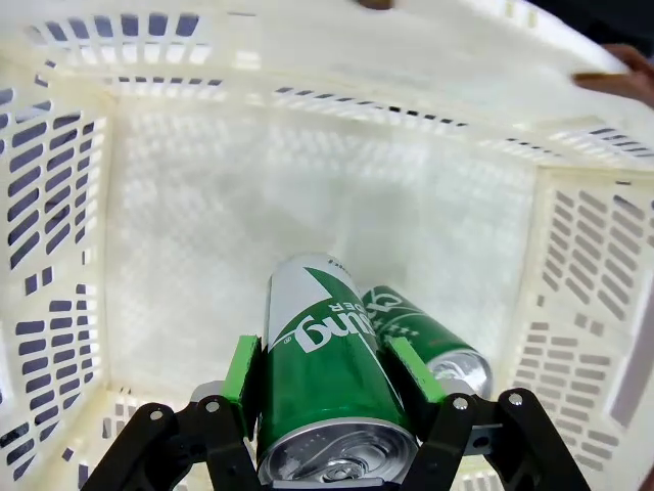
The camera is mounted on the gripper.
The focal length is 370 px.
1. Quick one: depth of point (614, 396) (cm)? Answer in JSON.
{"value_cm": 18.6}
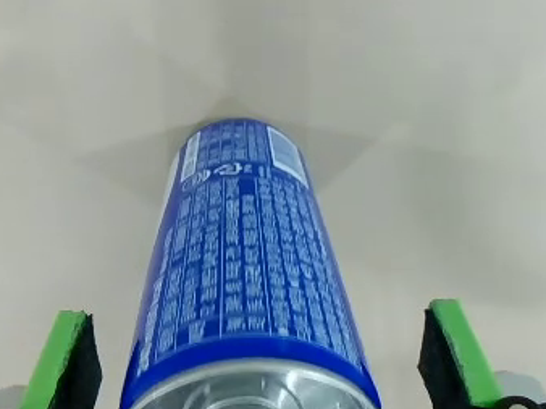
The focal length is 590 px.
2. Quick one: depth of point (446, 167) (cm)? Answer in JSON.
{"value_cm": 22.4}
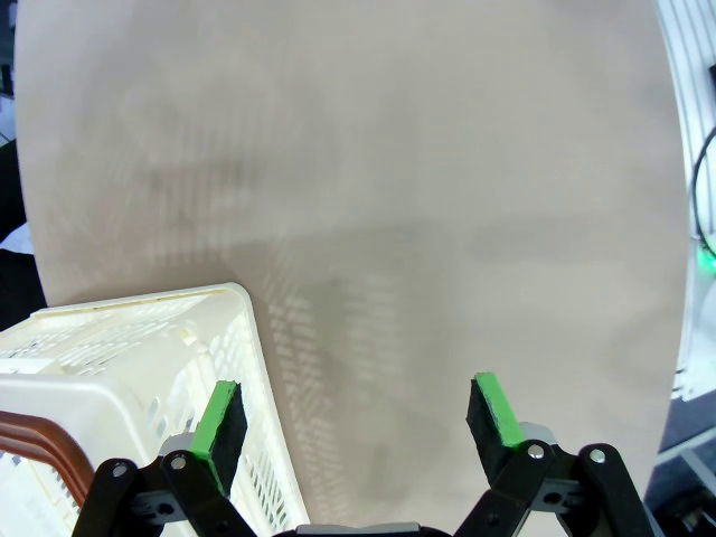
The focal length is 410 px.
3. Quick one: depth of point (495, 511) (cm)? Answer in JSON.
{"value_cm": 7.0}
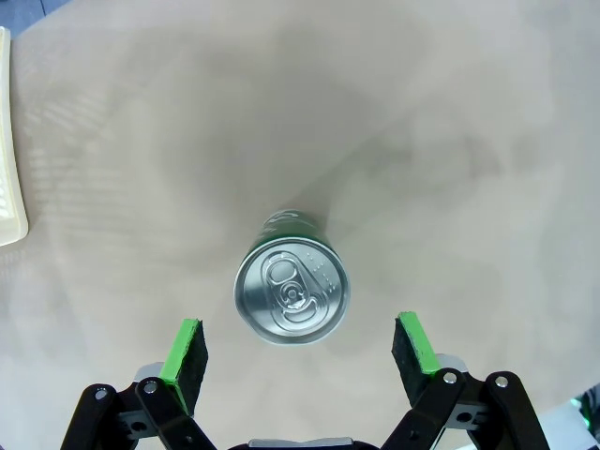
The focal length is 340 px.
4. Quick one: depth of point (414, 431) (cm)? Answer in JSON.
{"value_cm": 7.2}
